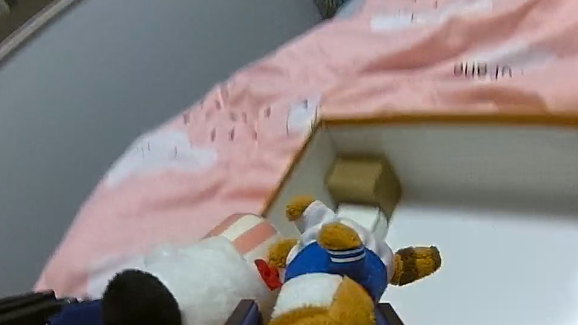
> If you slide a card upward over the picture from the bottom, which of the blue sailor outfit or the small cardboard block at x=363, y=184 disappears later?
The small cardboard block.
> With only the camera's flash lighting them and equally reflective surfaces, which should I tell someone will look brighter, the small cardboard block at x=363, y=184 or the blue sailor outfit?
The blue sailor outfit.
> Moving the blue sailor outfit and the small cardboard block at x=363, y=184 only sideways so that one eclipses the other as seen from the camera, which gets eclipsed, the small cardboard block at x=363, y=184 or the blue sailor outfit?
The small cardboard block.
